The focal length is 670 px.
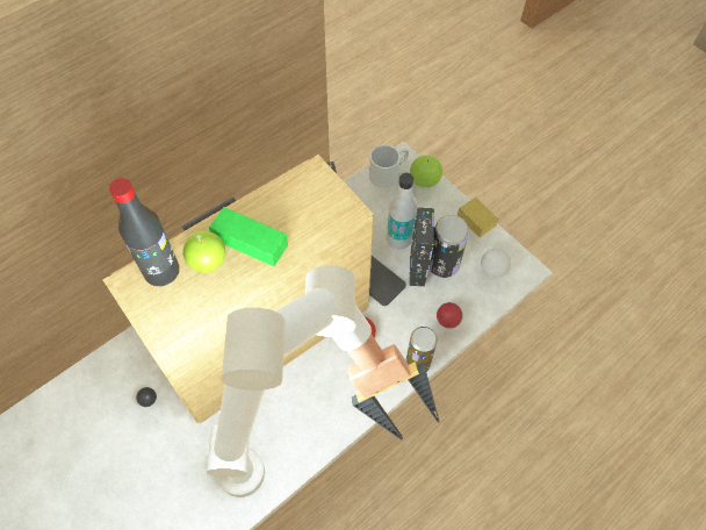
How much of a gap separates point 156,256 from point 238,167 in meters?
0.907

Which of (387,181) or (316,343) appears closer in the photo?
(316,343)

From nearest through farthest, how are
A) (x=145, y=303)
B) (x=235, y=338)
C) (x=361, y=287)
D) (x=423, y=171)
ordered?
(x=235, y=338)
(x=145, y=303)
(x=361, y=287)
(x=423, y=171)

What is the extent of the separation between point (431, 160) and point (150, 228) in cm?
80.9

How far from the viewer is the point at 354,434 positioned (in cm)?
134.2

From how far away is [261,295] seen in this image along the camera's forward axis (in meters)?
1.116

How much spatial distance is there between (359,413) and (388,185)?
571 mm

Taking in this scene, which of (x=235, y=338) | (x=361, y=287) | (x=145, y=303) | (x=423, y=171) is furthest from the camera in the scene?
(x=423, y=171)

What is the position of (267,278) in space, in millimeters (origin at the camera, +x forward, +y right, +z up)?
(1104, -141, -22)

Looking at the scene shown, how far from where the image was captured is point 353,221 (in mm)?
1161

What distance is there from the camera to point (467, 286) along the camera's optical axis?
1.510m

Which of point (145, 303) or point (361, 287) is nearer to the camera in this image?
point (145, 303)

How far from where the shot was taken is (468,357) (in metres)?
2.181

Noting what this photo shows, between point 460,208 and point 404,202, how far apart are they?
21.4 cm

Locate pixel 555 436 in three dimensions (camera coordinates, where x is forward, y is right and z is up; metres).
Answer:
(2.054, 0.621, -0.525)

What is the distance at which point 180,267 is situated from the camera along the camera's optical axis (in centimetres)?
111.3

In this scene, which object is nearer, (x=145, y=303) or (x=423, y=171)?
(x=145, y=303)

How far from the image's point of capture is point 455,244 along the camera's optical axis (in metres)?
1.398

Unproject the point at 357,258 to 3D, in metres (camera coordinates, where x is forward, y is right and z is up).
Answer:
(1.250, 0.008, 0.012)

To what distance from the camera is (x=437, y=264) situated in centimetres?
147.6

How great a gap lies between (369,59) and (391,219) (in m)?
1.583

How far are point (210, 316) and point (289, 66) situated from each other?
2.948 ft

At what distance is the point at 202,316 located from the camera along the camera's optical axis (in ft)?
3.507
